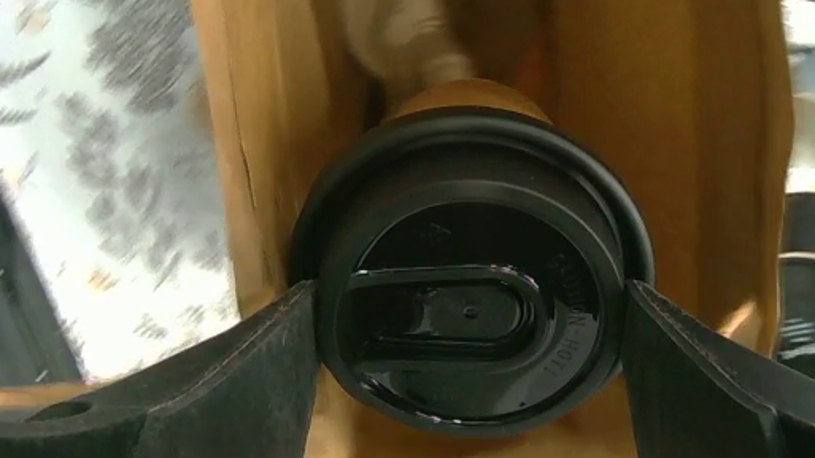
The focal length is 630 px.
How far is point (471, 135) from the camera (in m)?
0.14
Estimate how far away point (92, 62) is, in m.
0.30
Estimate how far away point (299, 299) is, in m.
0.13
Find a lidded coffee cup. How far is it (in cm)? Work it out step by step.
Location: (466, 242)
Endpoints: (316, 322), (638, 212)
Apparent span = sqrt((638 - 316)^2 + (322 - 212)^2) = 340 px
Real span: about 7.5 cm
Distance from the camera = focal length * real span / apparent span = 630 * 7.5 / 340 = 13.9 cm
